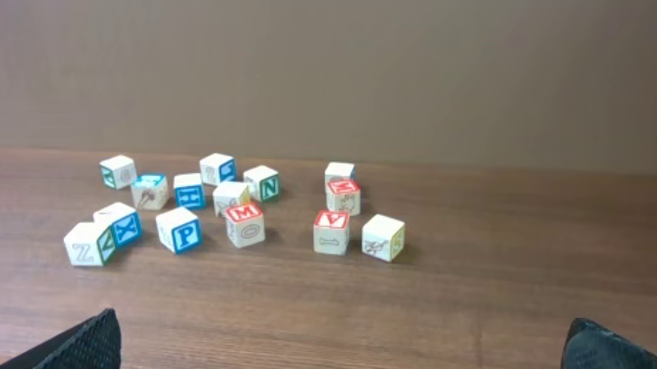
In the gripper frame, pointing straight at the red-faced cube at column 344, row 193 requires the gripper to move down.
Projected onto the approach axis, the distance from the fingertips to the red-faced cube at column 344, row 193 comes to 36.7cm.
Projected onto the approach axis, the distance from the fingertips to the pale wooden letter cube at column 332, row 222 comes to 30.6cm.
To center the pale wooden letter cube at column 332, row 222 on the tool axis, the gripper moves 1.1cm to the left and 15.4cm down.
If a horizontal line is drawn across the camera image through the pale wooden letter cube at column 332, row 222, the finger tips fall below it.
